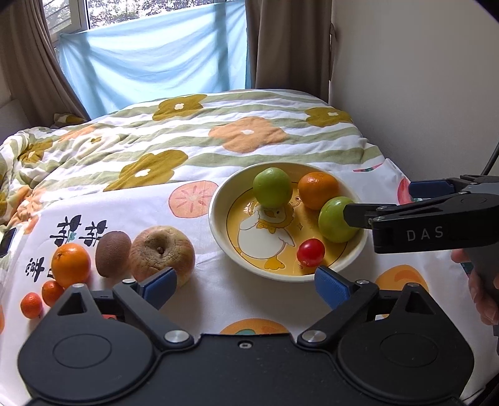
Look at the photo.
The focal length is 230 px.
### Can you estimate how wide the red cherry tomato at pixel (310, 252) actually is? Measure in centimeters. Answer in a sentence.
The true width of the red cherry tomato at pixel (310, 252) is 3.1 centimeters.

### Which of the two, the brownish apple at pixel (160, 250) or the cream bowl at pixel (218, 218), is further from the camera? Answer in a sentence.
Of the two, the brownish apple at pixel (160, 250) and the cream bowl at pixel (218, 218), the farther is the cream bowl.

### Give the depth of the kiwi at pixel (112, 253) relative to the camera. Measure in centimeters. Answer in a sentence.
The z-distance from the camera to the kiwi at pixel (112, 253) is 24.2 centimeters.

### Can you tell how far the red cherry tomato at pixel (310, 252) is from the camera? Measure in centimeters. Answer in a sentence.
Along the camera's viewing axis, the red cherry tomato at pixel (310, 252) is 24.1 centimeters out.

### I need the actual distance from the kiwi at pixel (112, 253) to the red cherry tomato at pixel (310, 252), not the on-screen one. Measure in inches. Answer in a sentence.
The distance separating the kiwi at pixel (112, 253) and the red cherry tomato at pixel (310, 252) is roughly 8.9 inches.

